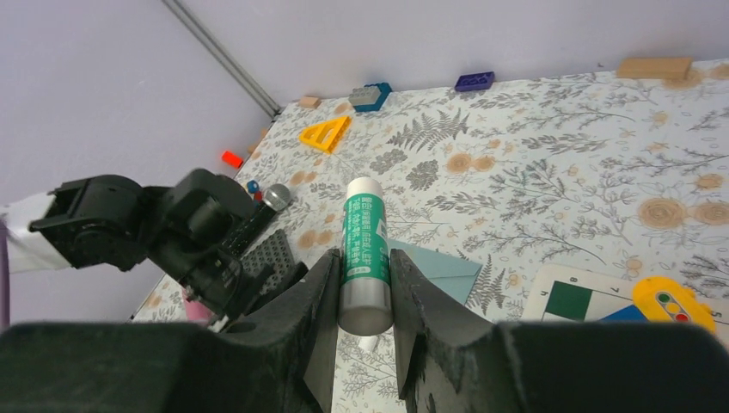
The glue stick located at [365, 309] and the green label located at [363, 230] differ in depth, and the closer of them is the glue stick.
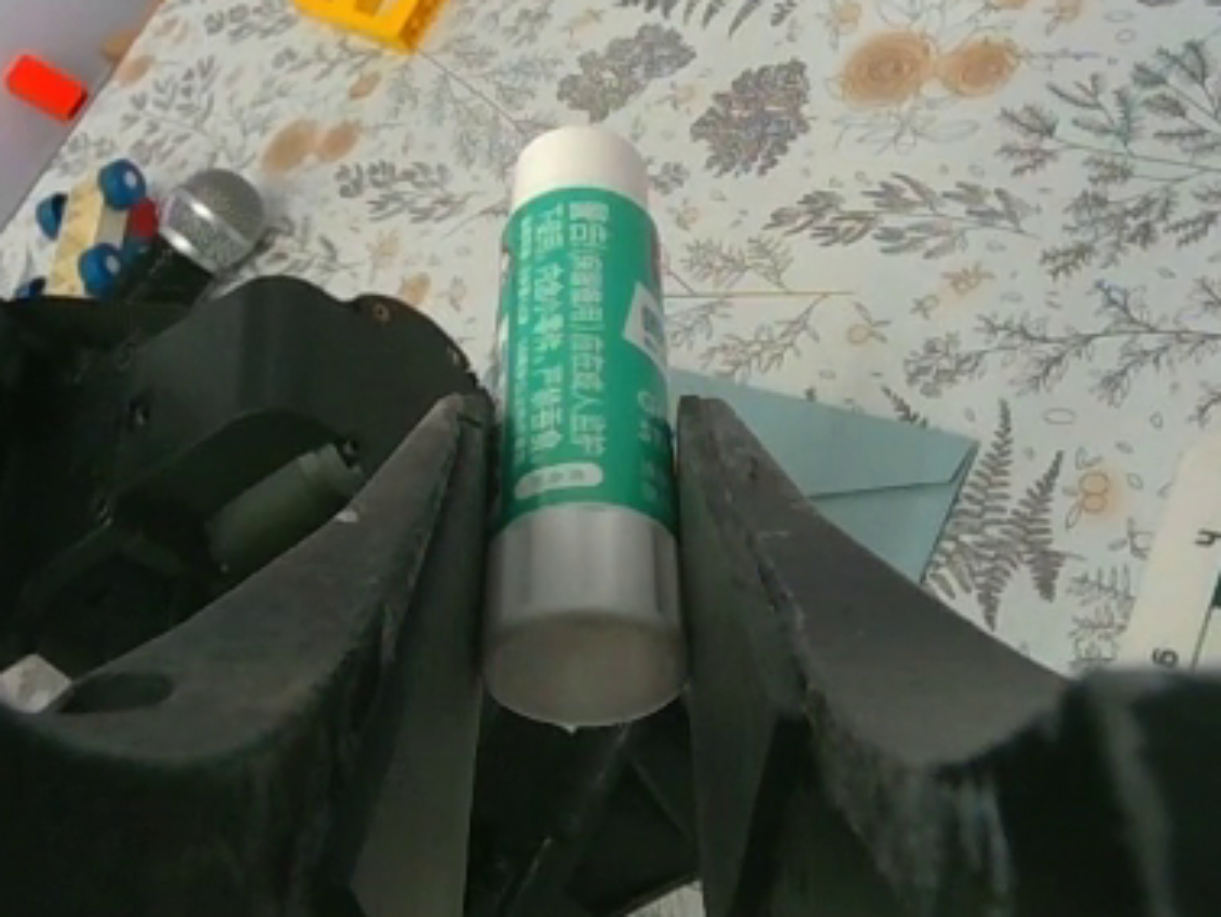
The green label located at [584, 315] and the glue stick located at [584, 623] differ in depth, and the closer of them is the glue stick.
